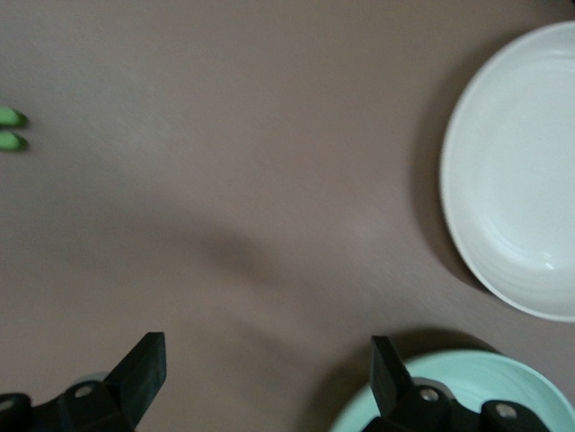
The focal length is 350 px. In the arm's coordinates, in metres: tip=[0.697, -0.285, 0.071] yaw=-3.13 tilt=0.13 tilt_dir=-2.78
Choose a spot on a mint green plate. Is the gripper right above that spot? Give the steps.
Mint green plate: pixel (480, 377)
Spot straight below the gripper: (261, 306)
Gap right in the image: about 0.157 m
Gap up in the image: about -0.060 m
Image right, in the arm's axes = (cos(yaw), sin(yaw)) = (cos(-3.13), sin(-3.13)) = (-1.000, -0.012)
Image up, in the arm's axes = (-sin(yaw), cos(yaw)) = (0.012, -1.000)
Move = gap right * image right + gap up * image up = 0.157 * (-1.000, -0.012) + (-0.060) * (0.012, -1.000) = (-0.158, 0.058) m
New position = tip + move = (0.697, -0.285) + (-0.158, 0.058) = (0.539, -0.227) m
Distance to move = sqrt((-0.158)^2 + 0.058^2) = 0.168 m
Lined up (within 0.02 m)? 0.168 >= 0.02, so no
